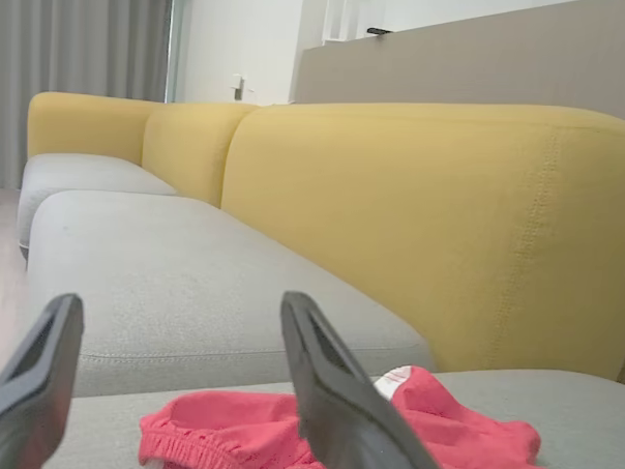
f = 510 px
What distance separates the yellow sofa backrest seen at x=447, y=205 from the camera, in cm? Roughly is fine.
It's roughly 85 centimeters from the lens.

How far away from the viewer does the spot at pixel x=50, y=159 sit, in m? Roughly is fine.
The camera is 2.08 meters from the spot at pixel x=50, y=159.

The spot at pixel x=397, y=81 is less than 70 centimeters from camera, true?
no

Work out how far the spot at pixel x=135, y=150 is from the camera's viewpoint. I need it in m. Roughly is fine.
I'd estimate 2.63 meters.

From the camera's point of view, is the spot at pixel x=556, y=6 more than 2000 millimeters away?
no

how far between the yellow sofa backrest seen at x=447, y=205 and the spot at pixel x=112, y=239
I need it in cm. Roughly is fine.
It comes to 57 centimeters.

